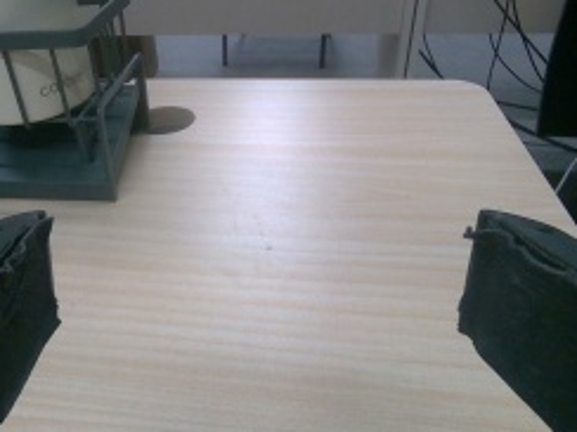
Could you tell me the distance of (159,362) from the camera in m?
0.209

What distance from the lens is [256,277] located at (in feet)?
0.830

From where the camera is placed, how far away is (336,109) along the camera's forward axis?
409 mm

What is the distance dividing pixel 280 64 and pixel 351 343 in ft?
7.018

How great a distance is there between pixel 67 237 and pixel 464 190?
23.0 centimetres

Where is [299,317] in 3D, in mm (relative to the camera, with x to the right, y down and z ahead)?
(4, 45, 233)

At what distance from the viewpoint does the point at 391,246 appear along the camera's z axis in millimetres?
275

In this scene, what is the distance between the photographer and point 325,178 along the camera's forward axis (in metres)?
0.327

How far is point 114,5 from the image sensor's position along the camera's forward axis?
0.292m

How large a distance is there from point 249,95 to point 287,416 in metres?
0.298

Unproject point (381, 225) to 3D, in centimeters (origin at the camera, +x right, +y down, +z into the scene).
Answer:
(4.9, 0.5, 29.0)

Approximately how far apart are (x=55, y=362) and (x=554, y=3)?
5.385ft

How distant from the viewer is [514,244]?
0.087 m

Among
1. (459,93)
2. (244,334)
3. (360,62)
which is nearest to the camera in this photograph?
(244,334)

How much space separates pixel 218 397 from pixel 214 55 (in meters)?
2.301

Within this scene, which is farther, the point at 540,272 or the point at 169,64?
the point at 169,64

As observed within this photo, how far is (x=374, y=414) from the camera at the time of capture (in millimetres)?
197

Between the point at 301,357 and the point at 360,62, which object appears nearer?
the point at 301,357

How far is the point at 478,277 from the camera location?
96mm

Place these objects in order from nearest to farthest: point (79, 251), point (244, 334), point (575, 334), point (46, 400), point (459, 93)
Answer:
point (575, 334)
point (46, 400)
point (244, 334)
point (79, 251)
point (459, 93)

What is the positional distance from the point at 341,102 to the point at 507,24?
52.13 inches

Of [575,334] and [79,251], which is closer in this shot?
[575,334]

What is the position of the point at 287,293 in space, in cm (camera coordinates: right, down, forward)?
(-0.2, 3.6, 24.4)
